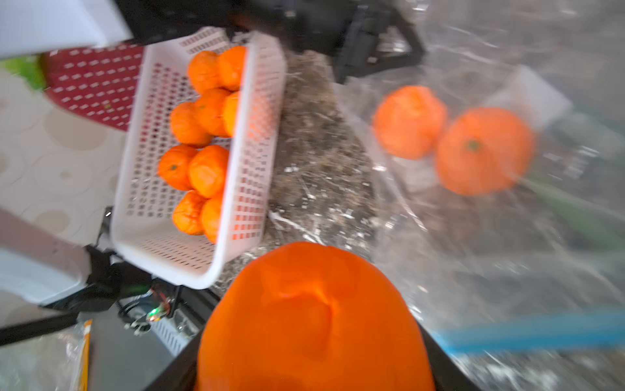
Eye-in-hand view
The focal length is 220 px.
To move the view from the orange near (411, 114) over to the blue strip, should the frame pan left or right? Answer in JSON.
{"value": "right"}

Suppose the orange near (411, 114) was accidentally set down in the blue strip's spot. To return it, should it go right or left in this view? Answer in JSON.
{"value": "left"}

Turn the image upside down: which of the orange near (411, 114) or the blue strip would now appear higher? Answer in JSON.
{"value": "the blue strip"}

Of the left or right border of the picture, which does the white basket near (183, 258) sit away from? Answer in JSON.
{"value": "right"}

